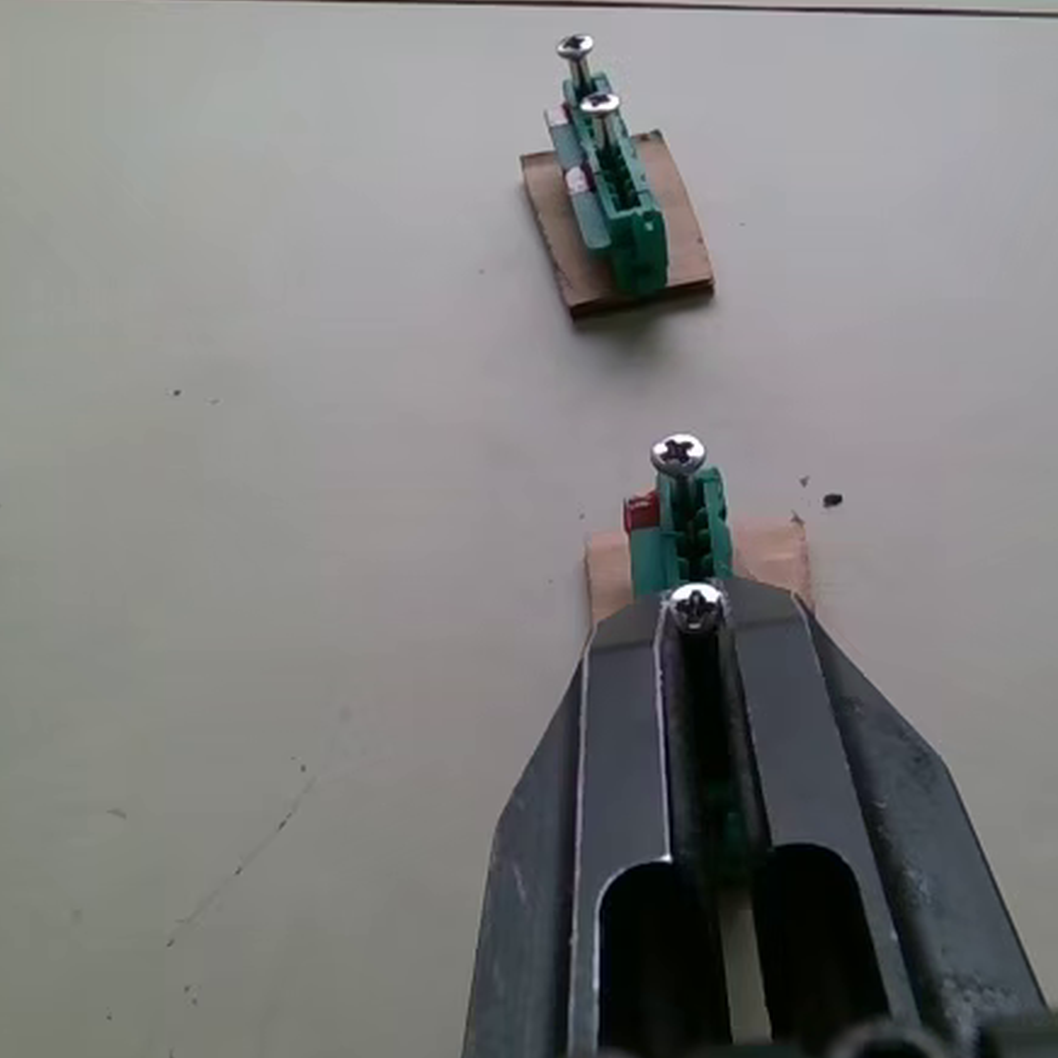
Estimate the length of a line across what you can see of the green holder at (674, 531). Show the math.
Physical size: about 1.1 cm
Edges: (630, 538), (726, 523)
Apparent size = sqrt((726 - 630)^2 + (538 - 523)^2) = 97 px
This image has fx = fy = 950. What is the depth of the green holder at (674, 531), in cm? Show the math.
Depth = focal length * physical size / apparent size = 950 * 1.1 / 97 = 10.8 cm
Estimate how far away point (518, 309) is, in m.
0.16
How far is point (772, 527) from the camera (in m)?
0.13
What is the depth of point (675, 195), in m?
0.17
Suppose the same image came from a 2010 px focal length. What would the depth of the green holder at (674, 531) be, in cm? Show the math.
Depth = focal length * physical size / apparent size = 2010 * 1.1 / 97 = 22.8 cm
